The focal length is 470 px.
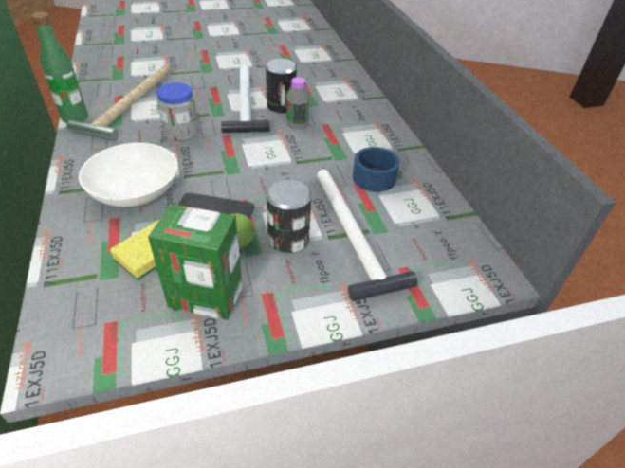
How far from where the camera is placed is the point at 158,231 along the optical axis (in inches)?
24.57

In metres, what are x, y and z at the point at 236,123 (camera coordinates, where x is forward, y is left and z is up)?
(1.066, 0.171, 0.250)

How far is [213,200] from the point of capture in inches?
35.34

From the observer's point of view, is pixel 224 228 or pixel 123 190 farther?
pixel 123 190

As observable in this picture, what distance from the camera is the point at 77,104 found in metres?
1.063

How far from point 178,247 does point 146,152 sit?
0.414 metres

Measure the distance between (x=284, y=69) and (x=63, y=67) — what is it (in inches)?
18.69

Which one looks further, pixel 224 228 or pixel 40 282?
pixel 40 282

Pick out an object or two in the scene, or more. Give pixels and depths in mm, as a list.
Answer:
- bottle (298, 105): 1060 mm
- can (279, 83): 1095 mm

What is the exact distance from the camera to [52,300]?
2.379 ft

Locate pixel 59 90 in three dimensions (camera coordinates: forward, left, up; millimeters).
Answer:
(1026, 551, 313)

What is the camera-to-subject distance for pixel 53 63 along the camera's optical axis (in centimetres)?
98.7

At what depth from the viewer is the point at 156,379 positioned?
640 millimetres

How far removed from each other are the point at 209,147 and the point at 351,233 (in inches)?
16.13

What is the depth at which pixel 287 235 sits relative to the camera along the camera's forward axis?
78.1cm

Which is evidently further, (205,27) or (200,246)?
(205,27)

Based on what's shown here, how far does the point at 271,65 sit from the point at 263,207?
390 mm

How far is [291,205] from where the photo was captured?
0.741 metres
